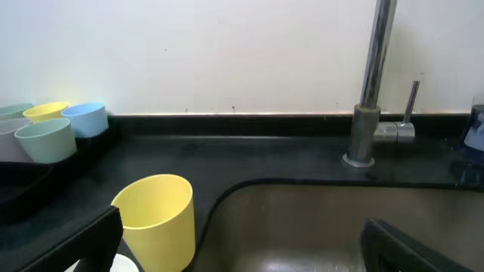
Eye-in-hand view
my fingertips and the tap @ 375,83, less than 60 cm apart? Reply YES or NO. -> YES
